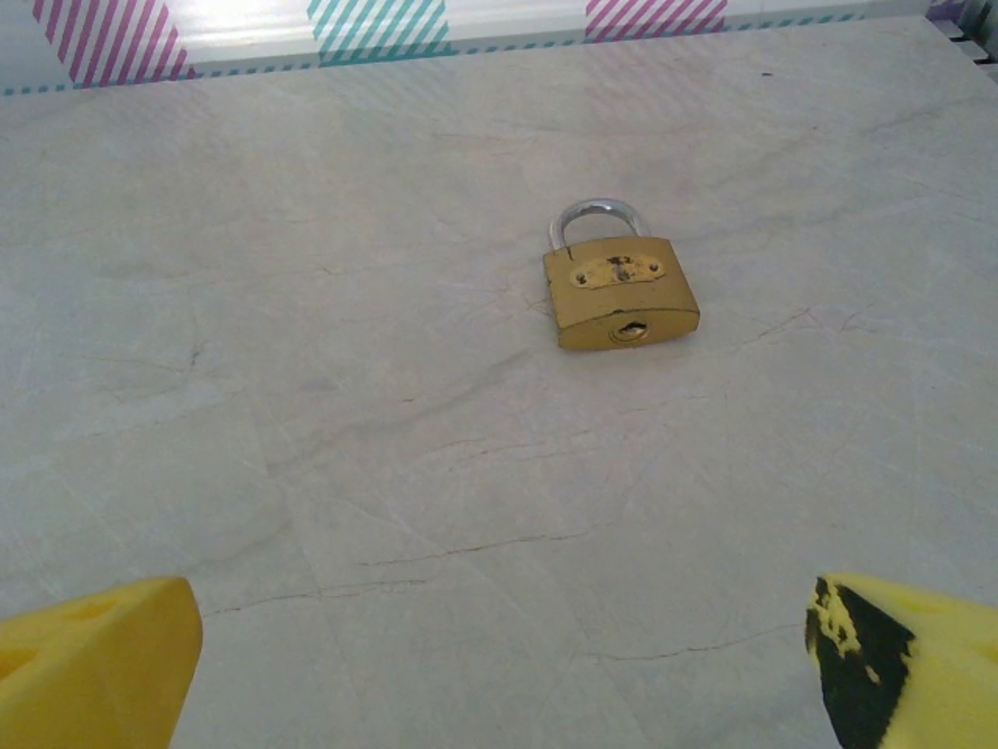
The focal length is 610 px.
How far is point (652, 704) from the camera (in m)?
0.14
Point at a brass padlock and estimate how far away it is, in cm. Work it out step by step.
Position in the image: (621, 292)
Endpoints: (548, 286), (676, 260)
Span in the image = √((676 − 548)² + (286 − 260)²) = 131 px
Real span ≈ 4.6 cm
Depth = focal length × real span / span in the image = 610 × 4.6 / 131 = 21.4 cm
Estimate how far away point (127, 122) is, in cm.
35.3
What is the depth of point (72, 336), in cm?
24.2
